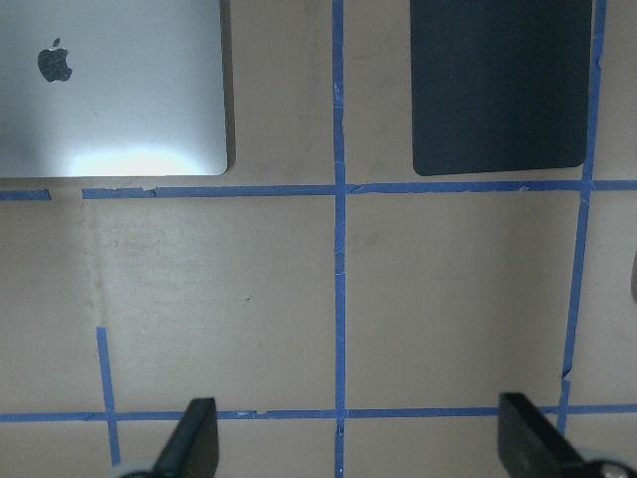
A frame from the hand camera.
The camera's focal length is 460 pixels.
Between the surface at (22, 232) and the surface at (533, 423), which is further from where the shot was taken? surface at (22, 232)
The surface at (510, 463) and the surface at (295, 274): which of them is farther from the lens? surface at (295, 274)
Looking at this photo, what's the depth of the surface at (394, 274)? In mm, please. Just the number. 464
How far from the camera would you say the surface at (19, 378) is? In mm, please. Just the number. 489
Compute the depth of the surface at (33, 205) in camera coordinates. In mm, please. Just the number. 452
From the surface at (394, 274), how far is the surface at (295, 274)? In mm, please. Just the number. 100
what's the real distance the surface at (510, 463) to the surface at (33, 205)
In mm, please. Just the number. 473
